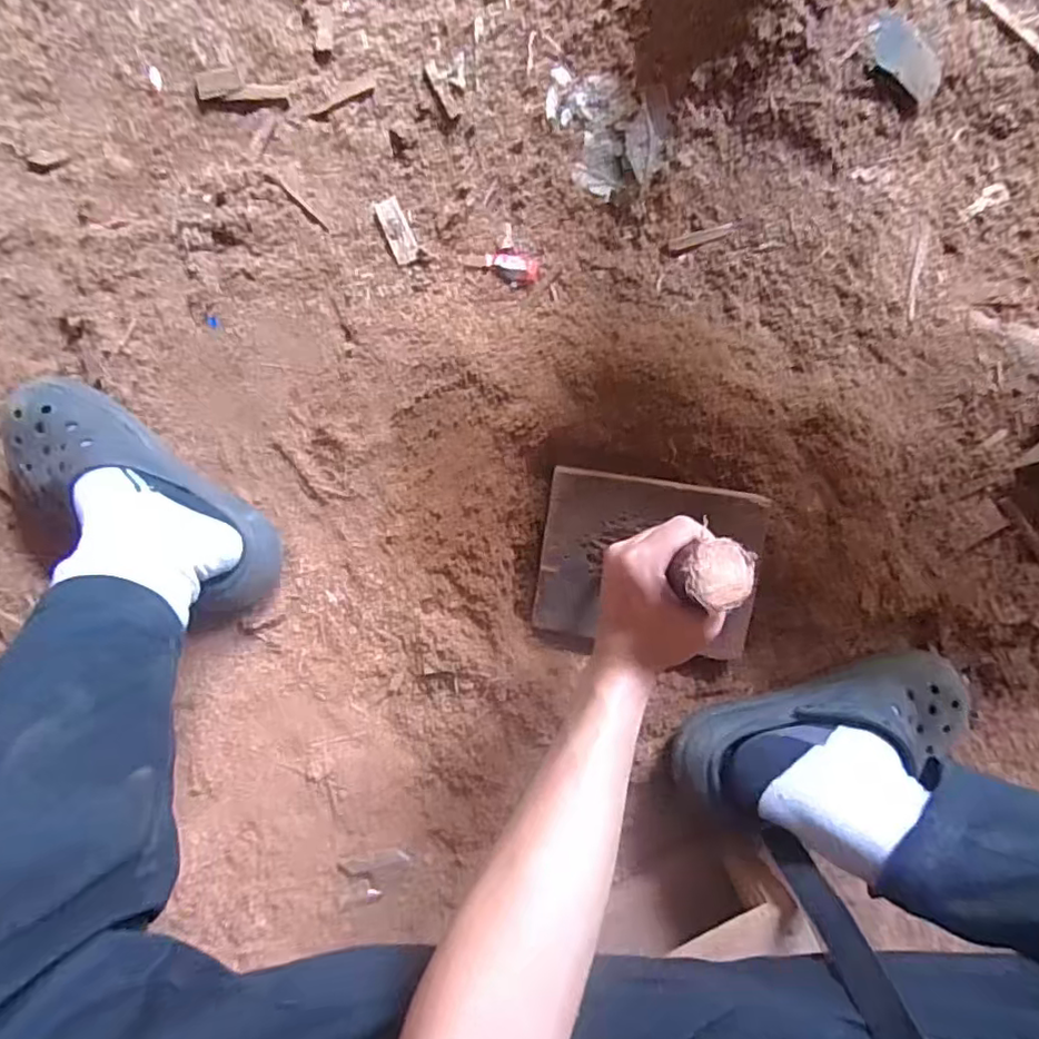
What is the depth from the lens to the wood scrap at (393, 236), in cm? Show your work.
Edge pixels: (383, 199), (412, 264)
Actual size across the view ~ 6.5 cm
Apparent size = sqrt((412 - 383)**2 + (264 - 199)**2) = 71 px
Focal length ~ 660 px
Depth = focal length * actual size / apparent size = 660 * 6.5 / 71 = 60.4 cm
